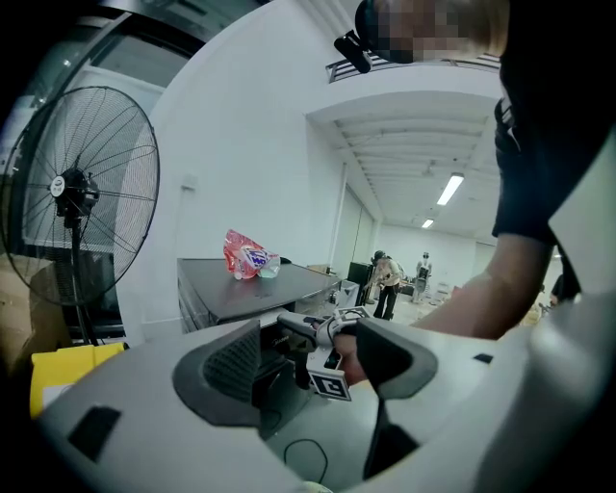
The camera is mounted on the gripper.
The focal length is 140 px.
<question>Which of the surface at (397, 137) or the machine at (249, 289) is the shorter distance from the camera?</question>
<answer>the machine at (249, 289)</answer>
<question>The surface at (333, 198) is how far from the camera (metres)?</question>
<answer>2.186 m</answer>
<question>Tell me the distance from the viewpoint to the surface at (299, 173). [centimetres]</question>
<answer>146.0 cm</answer>
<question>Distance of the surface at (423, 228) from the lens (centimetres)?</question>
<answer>411.6 cm</answer>
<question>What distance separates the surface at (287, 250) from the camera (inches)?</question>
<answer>59.5 in</answer>
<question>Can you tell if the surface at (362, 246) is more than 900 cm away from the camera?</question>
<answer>no</answer>
